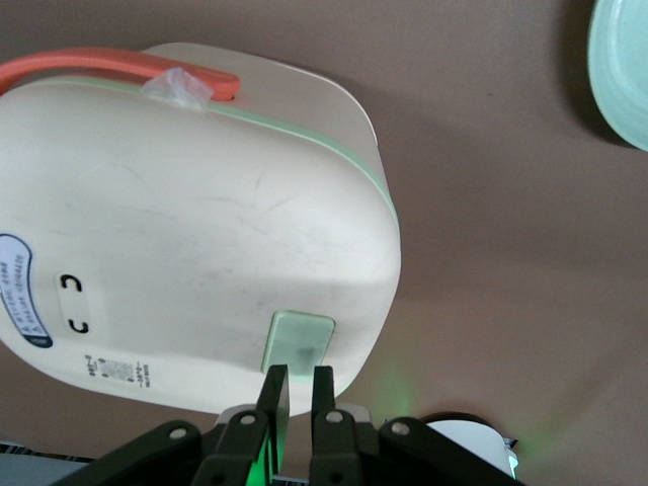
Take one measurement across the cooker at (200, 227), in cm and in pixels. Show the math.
Real span: about 20.9 cm
Endpoints: (200, 45), (200, 410)
Apparent span = 410 - 45 = 365 px
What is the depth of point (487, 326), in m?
0.413
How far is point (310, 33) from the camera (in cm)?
26.4
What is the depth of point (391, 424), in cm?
10.7
